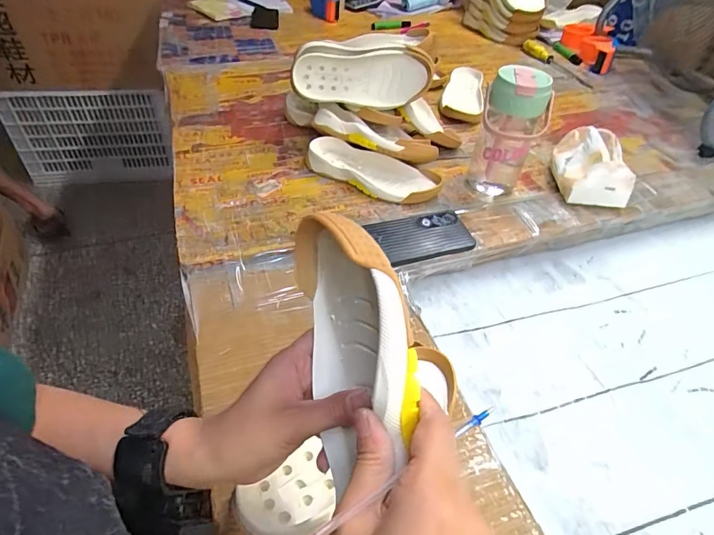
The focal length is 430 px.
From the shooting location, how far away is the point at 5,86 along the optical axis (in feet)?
5.081

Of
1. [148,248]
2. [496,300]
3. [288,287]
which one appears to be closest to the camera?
[288,287]

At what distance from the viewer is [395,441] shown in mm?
214

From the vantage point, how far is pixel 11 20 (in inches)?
54.54

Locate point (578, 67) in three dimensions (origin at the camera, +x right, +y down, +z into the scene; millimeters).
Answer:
(611, -552, 1174)

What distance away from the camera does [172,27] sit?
1.171m

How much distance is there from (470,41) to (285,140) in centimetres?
80.8

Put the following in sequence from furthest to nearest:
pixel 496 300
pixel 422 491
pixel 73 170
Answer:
pixel 73 170, pixel 496 300, pixel 422 491

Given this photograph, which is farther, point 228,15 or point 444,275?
point 228,15

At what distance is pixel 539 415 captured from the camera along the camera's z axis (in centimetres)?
48.6

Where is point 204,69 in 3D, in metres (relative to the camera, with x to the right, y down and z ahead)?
(-0.357, -0.465, 0.997)

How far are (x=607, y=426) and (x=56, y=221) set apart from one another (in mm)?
1805

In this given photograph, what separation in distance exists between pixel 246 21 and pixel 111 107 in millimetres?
735

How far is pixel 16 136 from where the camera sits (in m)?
1.670

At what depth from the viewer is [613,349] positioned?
56.2cm

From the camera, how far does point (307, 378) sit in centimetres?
28.3

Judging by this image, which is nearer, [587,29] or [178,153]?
[178,153]

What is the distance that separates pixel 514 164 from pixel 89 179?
182.5cm

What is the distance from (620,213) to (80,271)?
1.609 m

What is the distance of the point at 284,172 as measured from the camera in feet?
2.357

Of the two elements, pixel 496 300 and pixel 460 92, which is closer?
pixel 496 300

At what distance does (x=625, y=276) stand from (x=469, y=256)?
0.265m

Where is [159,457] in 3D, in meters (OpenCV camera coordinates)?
(-0.119, 0.115, 0.259)
